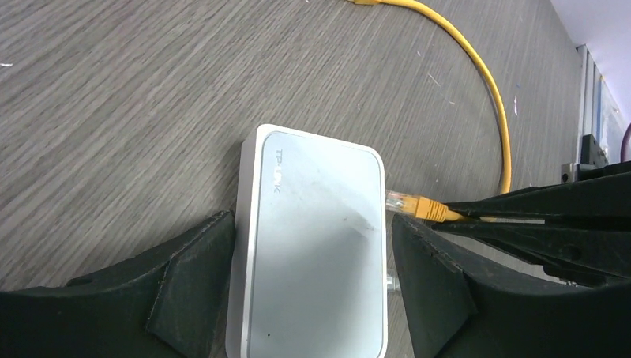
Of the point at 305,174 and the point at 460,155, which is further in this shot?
the point at 460,155

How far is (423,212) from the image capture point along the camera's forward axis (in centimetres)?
20.6

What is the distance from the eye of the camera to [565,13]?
1.781 feet

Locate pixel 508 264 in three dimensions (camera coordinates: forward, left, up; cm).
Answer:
(29.3, -16.8, -7.4)

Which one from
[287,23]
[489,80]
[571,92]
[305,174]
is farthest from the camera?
[571,92]

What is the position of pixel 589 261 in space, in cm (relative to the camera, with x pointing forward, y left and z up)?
(16.6, -13.6, -4.1)

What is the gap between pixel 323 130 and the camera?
197mm

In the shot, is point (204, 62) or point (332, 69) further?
point (332, 69)

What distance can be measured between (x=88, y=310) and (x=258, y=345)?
3.14 inches

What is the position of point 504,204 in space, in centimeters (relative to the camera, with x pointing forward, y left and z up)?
(20.3, -11.3, -1.5)

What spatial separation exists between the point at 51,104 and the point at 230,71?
7.5 cm

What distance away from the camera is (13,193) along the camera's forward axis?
0.112 metres

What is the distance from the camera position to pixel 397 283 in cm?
20.7

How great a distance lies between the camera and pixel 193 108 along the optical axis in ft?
0.502

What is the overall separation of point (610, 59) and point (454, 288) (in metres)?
0.717

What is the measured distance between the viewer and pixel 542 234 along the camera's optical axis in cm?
18.4

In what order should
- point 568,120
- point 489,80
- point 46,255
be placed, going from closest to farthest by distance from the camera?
point 46,255, point 489,80, point 568,120

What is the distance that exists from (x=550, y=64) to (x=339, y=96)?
415 millimetres

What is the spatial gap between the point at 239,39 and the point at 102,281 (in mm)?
139

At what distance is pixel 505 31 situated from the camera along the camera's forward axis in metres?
0.389

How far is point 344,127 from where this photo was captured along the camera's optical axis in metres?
0.207

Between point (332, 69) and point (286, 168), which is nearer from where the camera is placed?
point (286, 168)

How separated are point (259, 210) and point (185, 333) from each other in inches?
2.04
